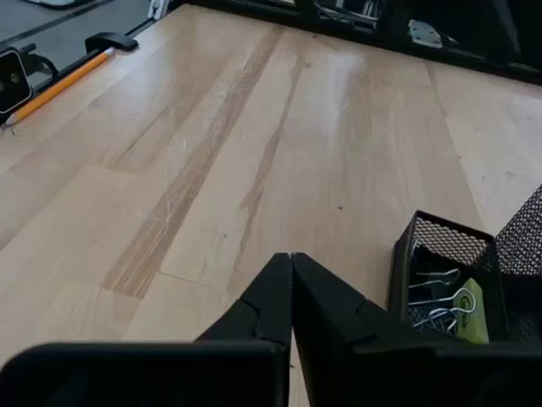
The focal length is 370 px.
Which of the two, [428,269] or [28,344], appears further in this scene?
[428,269]

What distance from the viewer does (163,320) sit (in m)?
0.202

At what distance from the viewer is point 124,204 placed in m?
0.260

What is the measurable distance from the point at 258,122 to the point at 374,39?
0.356 metres

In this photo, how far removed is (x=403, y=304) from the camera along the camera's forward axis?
8.50 inches

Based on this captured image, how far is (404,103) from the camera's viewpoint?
475 mm

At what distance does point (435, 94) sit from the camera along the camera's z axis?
514 mm

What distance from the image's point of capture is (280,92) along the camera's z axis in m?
0.435

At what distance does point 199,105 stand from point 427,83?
13.60 inches

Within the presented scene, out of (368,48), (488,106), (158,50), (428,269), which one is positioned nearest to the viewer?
(428,269)

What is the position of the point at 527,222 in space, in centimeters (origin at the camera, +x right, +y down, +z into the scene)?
(14.2, 1.0, 20.9)

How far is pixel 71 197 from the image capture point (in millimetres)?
255

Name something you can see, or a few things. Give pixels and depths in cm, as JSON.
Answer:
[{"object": "orange pencil", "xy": [67, 80], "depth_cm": 35.9}]

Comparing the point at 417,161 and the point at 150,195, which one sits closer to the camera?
the point at 150,195

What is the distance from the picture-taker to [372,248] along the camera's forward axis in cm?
27.4

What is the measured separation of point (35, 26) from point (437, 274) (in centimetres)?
292.0

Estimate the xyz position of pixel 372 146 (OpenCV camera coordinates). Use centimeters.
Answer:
(10.3, -5.8, 38.1)

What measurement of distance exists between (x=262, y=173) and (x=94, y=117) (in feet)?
0.548
